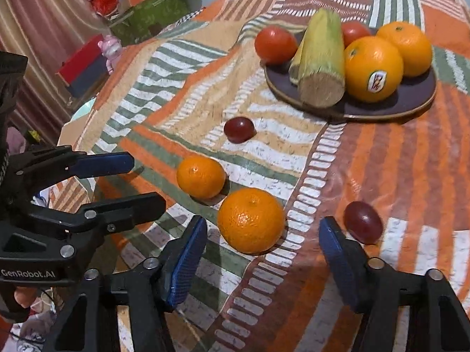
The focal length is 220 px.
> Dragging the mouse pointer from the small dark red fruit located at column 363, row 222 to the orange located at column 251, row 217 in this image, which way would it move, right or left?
left
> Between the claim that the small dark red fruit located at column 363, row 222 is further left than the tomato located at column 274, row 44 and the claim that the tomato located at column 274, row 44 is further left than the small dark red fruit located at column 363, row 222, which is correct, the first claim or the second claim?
the second claim
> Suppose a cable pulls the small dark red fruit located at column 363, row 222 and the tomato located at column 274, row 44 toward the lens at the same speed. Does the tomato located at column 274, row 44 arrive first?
no
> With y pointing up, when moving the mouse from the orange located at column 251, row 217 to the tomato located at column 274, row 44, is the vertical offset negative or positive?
positive
